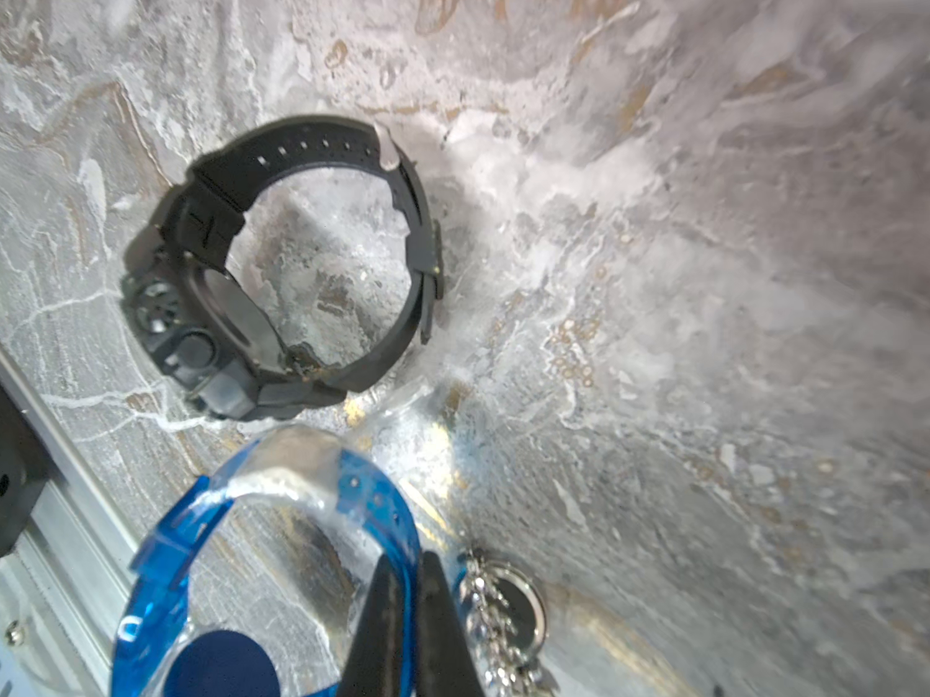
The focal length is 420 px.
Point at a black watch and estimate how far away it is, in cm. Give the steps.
Pixel: (200, 320)
Endpoints: (137, 340), (427, 204)
Span in pixels = √((427 - 137)² + (340 - 204)²) = 320 px
True span ≈ 7.4 cm
Distance from the camera = focal length × true span / span in pixels = 420 × 7.4 / 320 = 9.7 cm
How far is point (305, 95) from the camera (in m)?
0.141
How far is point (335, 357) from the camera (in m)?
0.136
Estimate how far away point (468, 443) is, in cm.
12.1
